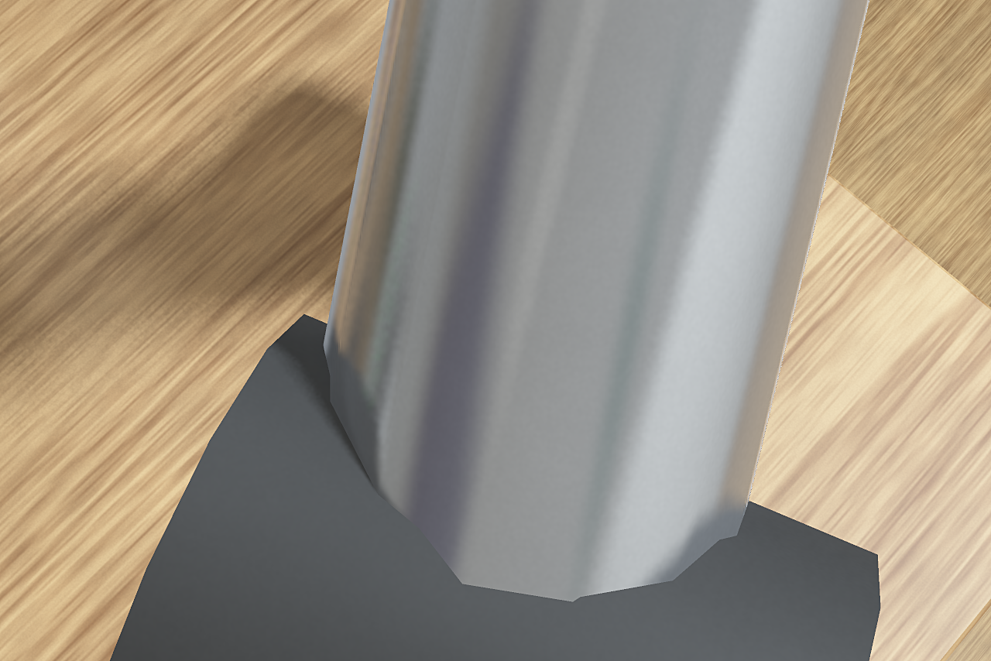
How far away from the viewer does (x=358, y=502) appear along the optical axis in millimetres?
231

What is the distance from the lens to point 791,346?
764 mm

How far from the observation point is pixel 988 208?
172.2 centimetres

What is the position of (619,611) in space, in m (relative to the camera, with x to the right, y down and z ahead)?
(0.015, 0.035, 0.229)

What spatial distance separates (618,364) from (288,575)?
0.157 feet

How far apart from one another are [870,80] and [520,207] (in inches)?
62.71

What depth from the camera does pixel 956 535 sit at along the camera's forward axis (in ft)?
2.435

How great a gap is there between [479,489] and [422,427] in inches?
0.42

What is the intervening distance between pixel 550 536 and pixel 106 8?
0.613 m

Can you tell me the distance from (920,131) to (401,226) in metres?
1.577

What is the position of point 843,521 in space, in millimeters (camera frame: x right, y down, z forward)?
(139, 76, 741)

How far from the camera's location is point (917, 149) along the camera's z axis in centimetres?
173.6

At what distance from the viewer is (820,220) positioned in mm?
784

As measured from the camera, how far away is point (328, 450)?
0.235 metres

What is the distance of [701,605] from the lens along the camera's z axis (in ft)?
0.763

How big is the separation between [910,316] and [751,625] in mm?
560

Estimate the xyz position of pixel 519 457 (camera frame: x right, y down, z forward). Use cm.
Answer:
(0.3, 1.5, 22.5)

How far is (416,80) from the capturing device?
229 millimetres
